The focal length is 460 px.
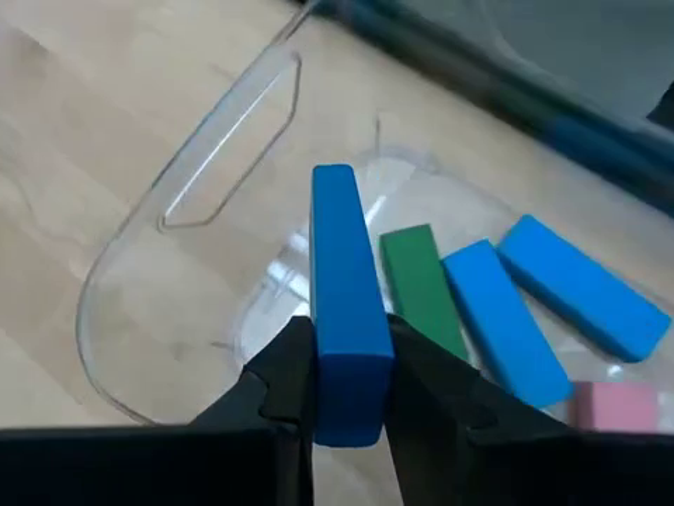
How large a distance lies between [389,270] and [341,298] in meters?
0.120

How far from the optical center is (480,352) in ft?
0.689

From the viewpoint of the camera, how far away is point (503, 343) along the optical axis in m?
0.200

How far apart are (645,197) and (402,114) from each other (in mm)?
126

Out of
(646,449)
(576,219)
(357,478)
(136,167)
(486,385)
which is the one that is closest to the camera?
(646,449)

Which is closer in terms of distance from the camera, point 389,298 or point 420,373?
point 420,373

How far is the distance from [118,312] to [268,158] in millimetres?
115

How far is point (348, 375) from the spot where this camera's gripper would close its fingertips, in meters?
0.026

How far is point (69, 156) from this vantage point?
0.845 ft

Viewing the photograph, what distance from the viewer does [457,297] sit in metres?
0.210

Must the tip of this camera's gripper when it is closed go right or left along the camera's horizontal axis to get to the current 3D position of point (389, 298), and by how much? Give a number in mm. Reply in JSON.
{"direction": "right", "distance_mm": 20}

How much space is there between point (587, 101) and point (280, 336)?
20.9 centimetres

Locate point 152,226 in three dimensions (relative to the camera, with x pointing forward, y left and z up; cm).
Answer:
(24.3, 10.1, 1.4)

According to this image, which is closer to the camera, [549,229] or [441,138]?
[549,229]

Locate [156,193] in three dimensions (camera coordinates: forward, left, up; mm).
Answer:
(248, 101, 33)

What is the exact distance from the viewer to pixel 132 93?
26.6 centimetres

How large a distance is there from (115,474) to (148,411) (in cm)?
20.9

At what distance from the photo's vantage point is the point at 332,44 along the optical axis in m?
0.265

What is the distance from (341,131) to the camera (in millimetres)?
250

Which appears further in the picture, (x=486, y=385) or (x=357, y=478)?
(x=357, y=478)

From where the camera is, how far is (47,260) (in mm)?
242

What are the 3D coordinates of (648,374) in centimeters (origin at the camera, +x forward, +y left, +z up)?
(21.1, -14.0, -5.5)

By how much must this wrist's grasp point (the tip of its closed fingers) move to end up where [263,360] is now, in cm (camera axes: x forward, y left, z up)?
(-3.1, 1.8, 0.0)

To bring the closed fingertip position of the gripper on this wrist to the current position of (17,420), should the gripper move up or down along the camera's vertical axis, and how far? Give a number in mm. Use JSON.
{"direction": "down", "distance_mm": 67}

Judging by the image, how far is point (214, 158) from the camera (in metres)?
0.252

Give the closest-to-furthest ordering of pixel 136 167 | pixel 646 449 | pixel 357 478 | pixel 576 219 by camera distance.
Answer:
pixel 646 449, pixel 357 478, pixel 576 219, pixel 136 167
